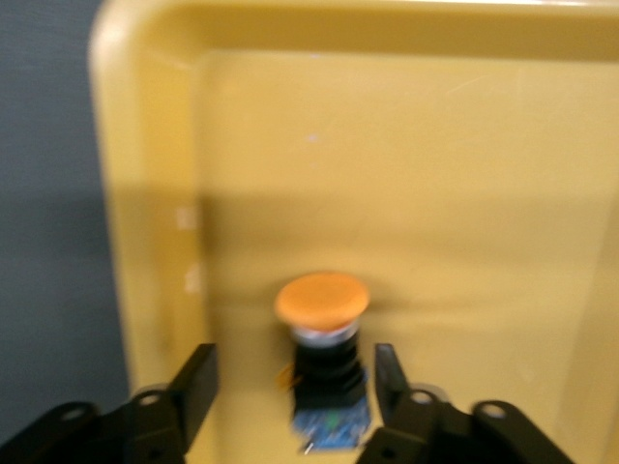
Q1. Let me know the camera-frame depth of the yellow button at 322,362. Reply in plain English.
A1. The distance from the camera to the yellow button at 322,362 is 15.9 centimeters.

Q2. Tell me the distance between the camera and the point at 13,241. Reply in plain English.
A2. The distance between the lens and the point at 13,241 is 18.0 centimeters.

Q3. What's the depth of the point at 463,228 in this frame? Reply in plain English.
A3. From the viewpoint of this photo, the point at 463,228 is 17.0 centimeters away.

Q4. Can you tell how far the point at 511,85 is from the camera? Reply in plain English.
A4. Along the camera's viewing axis, the point at 511,85 is 15.3 centimeters out.

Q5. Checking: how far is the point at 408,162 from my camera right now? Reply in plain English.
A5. The distance between the lens and the point at 408,162 is 16.3 centimeters.

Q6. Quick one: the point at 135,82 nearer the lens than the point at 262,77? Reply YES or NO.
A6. YES

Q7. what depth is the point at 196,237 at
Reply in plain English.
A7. From the lens, the point at 196,237 is about 17.0 centimeters away.

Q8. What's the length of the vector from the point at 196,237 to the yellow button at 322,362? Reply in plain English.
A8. Going straight from the point at 196,237 to the yellow button at 322,362 covers 7.9 centimeters.

